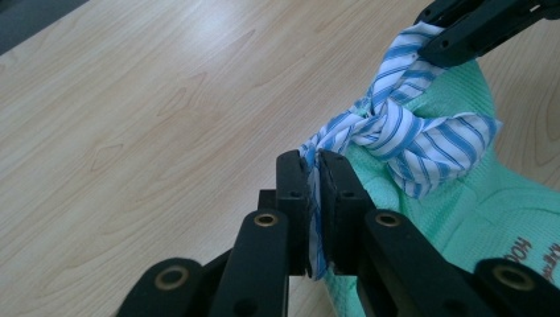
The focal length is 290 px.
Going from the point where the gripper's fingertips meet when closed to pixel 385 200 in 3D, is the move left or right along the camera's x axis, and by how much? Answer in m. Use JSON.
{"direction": "right", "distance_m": 0.035}

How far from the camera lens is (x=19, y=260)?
0.202 meters

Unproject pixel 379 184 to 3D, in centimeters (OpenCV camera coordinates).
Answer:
(4.2, 1.1, 12.1)

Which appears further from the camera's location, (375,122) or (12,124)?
(12,124)

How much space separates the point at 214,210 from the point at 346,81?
162mm

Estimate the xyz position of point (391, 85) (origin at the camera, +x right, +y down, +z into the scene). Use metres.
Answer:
(0.043, -0.028, 0.109)

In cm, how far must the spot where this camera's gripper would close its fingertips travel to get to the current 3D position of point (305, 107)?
14.6

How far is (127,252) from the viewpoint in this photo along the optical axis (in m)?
0.201

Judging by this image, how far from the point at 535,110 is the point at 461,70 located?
171mm

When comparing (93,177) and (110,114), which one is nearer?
(93,177)

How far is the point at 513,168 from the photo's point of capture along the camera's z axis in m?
0.218

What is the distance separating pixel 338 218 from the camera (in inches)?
2.95

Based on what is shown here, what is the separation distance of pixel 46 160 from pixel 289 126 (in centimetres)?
20.4

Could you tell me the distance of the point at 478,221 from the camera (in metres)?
0.197

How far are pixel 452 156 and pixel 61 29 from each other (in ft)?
1.257

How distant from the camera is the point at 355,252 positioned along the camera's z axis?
7.7 cm

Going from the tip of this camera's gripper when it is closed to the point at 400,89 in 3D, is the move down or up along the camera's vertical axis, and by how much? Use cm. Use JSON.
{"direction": "up", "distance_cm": 3.7}

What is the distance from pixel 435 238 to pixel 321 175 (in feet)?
0.454

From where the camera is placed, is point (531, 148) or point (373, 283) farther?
point (531, 148)

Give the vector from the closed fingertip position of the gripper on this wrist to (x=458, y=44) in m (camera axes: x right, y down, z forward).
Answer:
(0.068, -0.057, 0.009)

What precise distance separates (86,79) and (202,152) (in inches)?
5.77

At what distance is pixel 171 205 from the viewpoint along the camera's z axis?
0.216 meters

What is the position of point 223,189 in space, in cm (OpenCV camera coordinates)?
(-4.3, 2.4, 22.0)

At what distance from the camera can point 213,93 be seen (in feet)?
0.854

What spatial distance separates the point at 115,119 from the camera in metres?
0.251

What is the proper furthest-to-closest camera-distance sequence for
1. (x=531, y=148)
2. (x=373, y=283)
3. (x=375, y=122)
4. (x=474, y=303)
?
(x=531, y=148), (x=375, y=122), (x=373, y=283), (x=474, y=303)

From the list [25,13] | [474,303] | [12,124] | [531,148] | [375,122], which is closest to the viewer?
[474,303]
